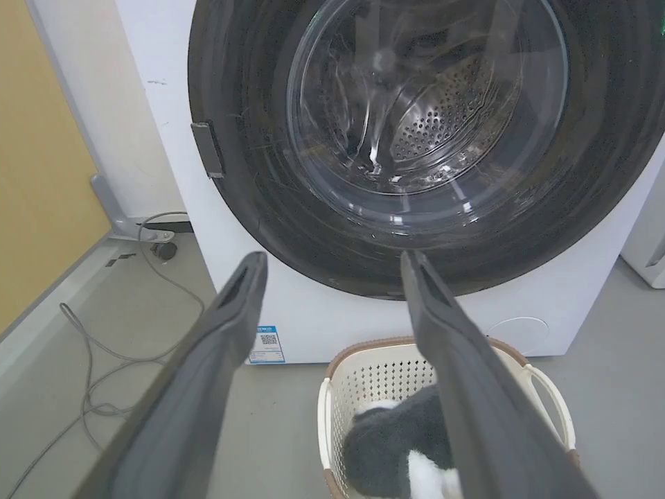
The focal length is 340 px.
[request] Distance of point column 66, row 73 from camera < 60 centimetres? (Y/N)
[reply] N
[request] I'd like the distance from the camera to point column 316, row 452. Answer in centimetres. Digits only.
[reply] 55.0
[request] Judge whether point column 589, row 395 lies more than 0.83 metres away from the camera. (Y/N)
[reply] N
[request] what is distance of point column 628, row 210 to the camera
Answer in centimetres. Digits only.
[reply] 42.0
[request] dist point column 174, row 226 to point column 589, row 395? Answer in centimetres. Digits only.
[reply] 113.4
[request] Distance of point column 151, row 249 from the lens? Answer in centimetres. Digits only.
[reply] 104.2
